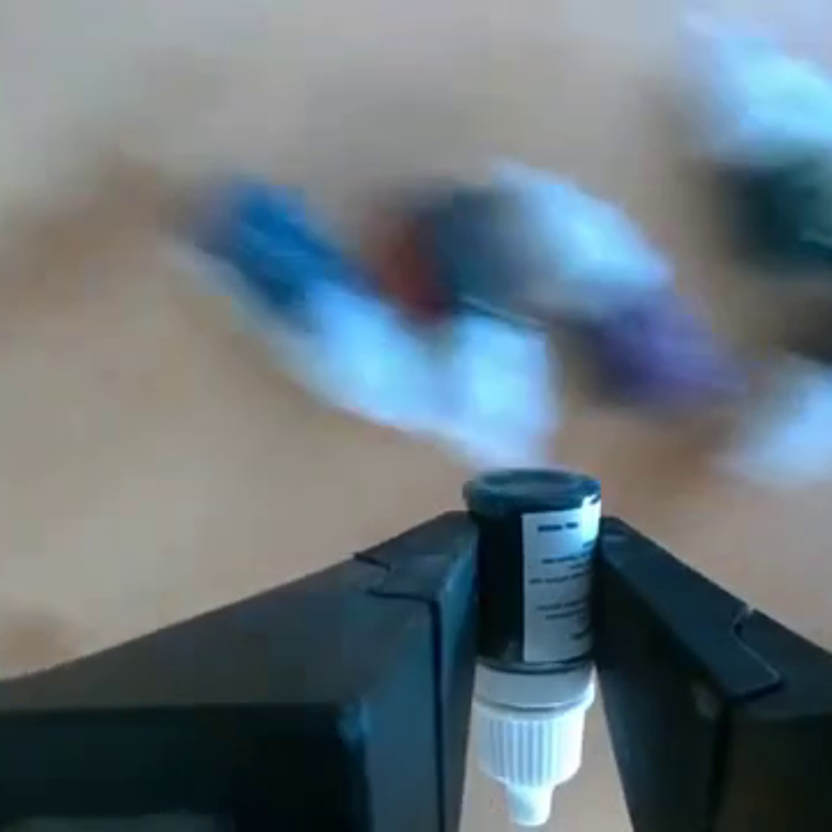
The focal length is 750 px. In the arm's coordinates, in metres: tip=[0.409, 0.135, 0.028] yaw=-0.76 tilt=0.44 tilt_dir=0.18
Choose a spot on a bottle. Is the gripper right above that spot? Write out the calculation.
Bottle: at (532, 507)
Spot straight below the gripper: (475, 511)
Gap right in the image ≈ -0.009 m, ignoring height (the point only appears right of the landing spot because of the viewpoint)
Gap up in the image ≈ 0.008 m
Image right, in the arm's axes = (cos(yaw), sin(yaw)) = (cos(-0.76), sin(-0.76)) = (0.725, -0.689)
Image up, in the arm's axes = (-sin(yaw), cos(yaw)) = (0.689, 0.725)
Move = gap right · image right + gap up · image up = -0.009 · (0.725, -0.689) + 0.008 · (0.689, 0.725) = (-0.001, 0.012) m
Target = tip + move = (0.409, 0.135) + (-0.001, 0.012) = (0.408, 0.147) m
Distance to move = √((-0.001)² + 0.012²) = 0.012 m
Lined up (within 0.02 m)? 0.012 < 0.02, so yes
